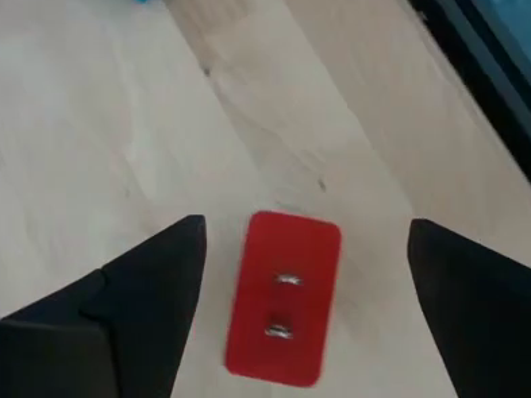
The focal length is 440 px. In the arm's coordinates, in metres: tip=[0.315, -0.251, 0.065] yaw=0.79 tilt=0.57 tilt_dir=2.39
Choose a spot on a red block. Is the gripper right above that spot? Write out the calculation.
Red block: at (283, 297)
Spot straight below the gripper: (301, 238)
Gap right in the image ≈ -0.006 m
Gap up in the image ≈ -0.016 m
Image right, in the arm's axes = (cos(yaw), sin(yaw)) = (cos(0.79), sin(0.79)) = (0.704, 0.710)
Image up, in the arm's axes = (-sin(yaw), cos(yaw)) = (-0.710, 0.704)
Move = gap right × image right + gap up × image up = -0.006 × (0.704, 0.710) + (-0.016) × (-0.710, 0.704) = (0.007, -0.016) m
Goal = tip + move = (0.315, -0.251) + (0.007, -0.016) = (0.322, -0.267) m
Length of the move = √(0.007² + (-0.016)²) = 0.017 m
Lined up (within 0.02 m)? 0.017 < 0.02, so yes
